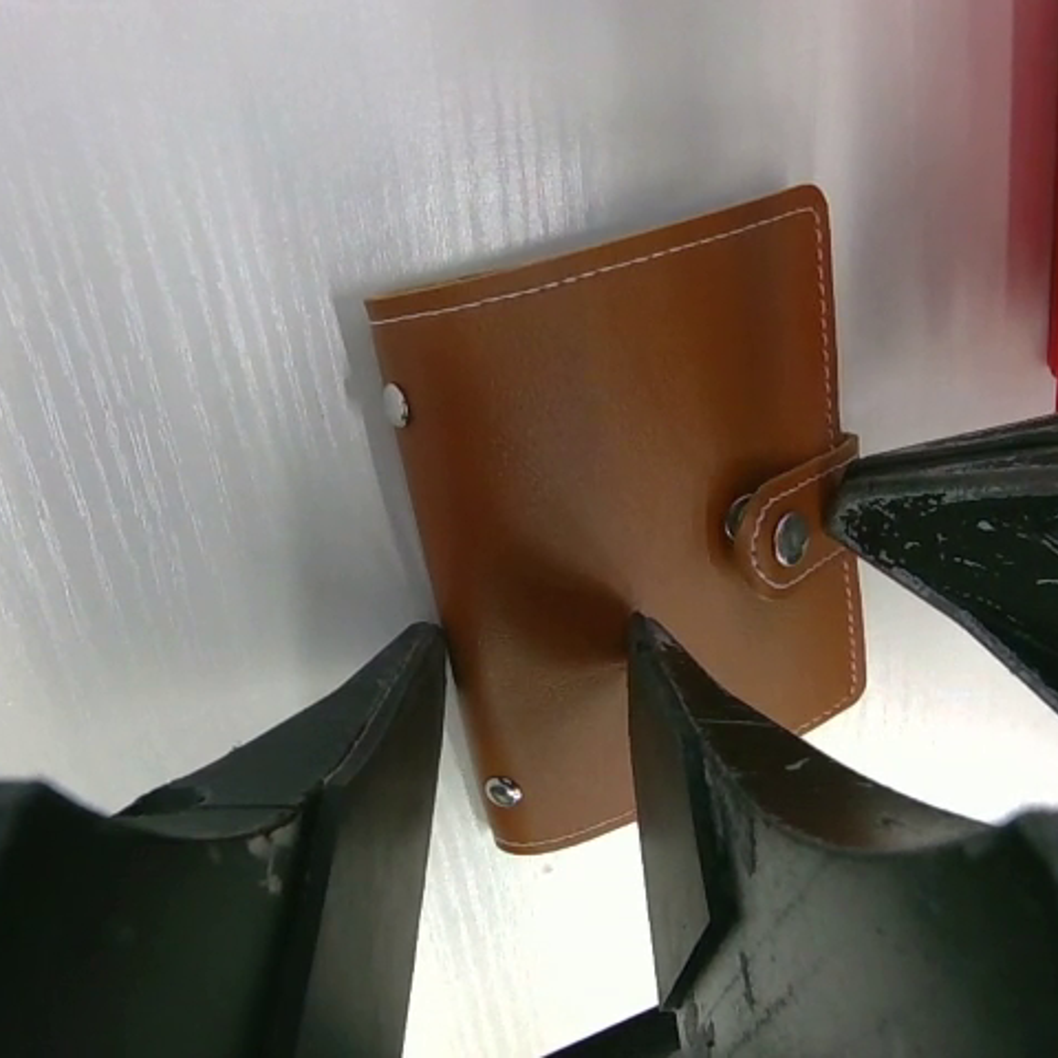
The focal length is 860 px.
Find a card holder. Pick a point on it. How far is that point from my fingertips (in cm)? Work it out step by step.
Where the fingertips would meet: at (530, 641), depth ≈ 14.9 cm
Card holder: at (624, 422), depth ≈ 13.7 cm
Forward = object depth − fingertip depth = 13.7 − 14.9 = -1.2 cm
Right of the fingertips ≈ 1.5 cm
Down from the fingertips ≈ -3.6 cm
Total distance = √(forward² + right² + down²) = √((-1.2)² + 1.5² + (-3.6)²) = 4.1 cm
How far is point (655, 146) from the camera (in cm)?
14.0
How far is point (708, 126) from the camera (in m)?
0.143
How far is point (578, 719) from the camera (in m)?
0.153
